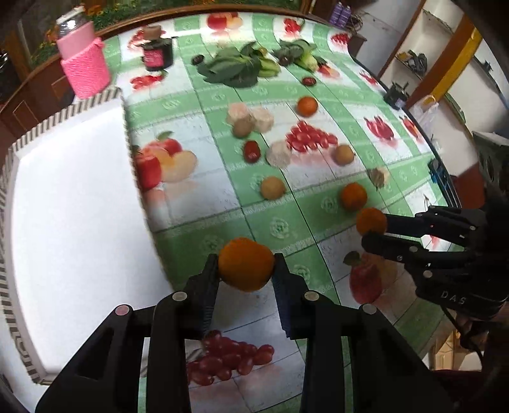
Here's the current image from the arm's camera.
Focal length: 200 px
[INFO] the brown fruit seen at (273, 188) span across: 0.024m
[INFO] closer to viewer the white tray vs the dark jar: The white tray
